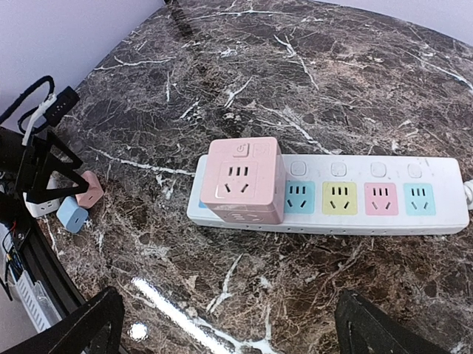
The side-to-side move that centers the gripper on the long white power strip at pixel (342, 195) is 107 mm to the right.
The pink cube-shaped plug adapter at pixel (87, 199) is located 326 mm from the end effector's fingertips.
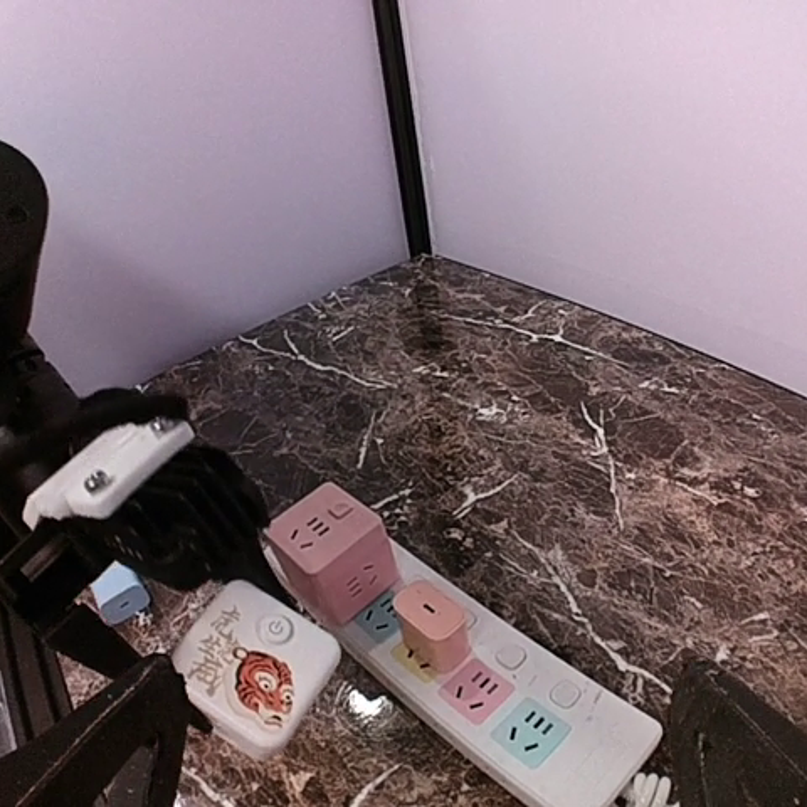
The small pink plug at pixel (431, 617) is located 226 mm from the end effector's fingertips.
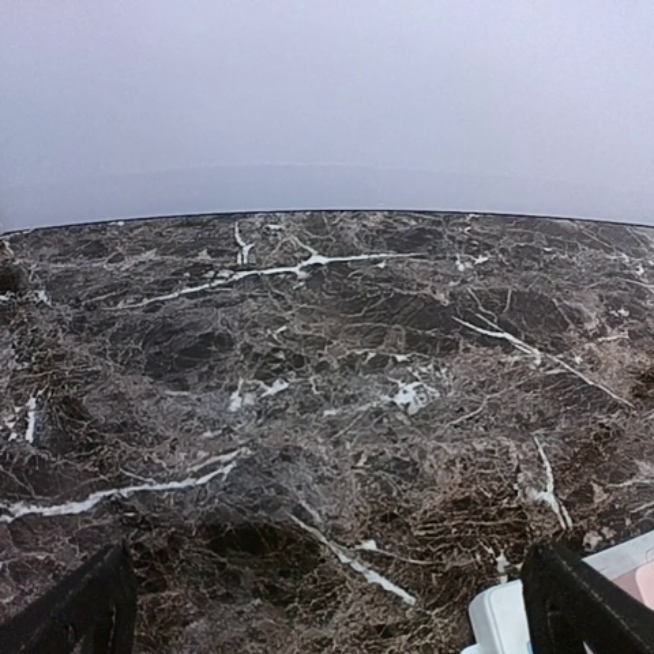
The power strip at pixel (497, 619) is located 150 mm from the end effector's fingertips.
